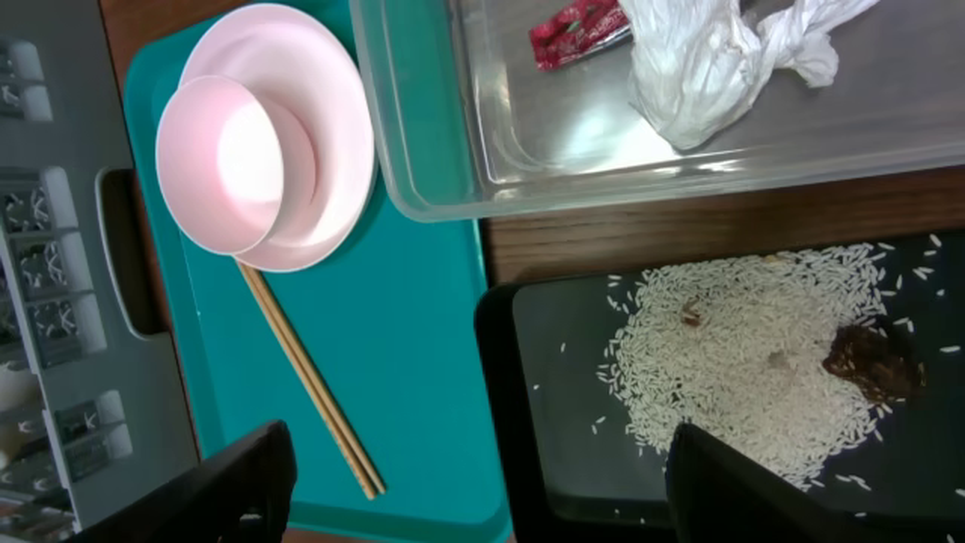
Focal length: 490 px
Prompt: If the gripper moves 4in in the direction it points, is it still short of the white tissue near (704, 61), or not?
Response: Yes.

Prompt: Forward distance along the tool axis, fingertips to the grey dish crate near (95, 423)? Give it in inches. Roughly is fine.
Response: 9

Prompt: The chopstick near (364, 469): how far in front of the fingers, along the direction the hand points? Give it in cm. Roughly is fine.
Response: 22

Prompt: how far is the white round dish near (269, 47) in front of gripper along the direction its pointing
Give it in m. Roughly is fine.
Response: 0.32

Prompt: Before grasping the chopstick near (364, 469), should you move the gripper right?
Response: No.

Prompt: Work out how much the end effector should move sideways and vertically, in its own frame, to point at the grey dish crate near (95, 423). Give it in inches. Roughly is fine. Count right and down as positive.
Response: (-13, 8)

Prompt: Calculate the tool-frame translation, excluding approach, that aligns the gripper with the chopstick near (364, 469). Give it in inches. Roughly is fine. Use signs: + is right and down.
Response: (-4, 9)

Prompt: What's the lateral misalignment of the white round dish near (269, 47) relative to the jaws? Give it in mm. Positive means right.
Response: -156

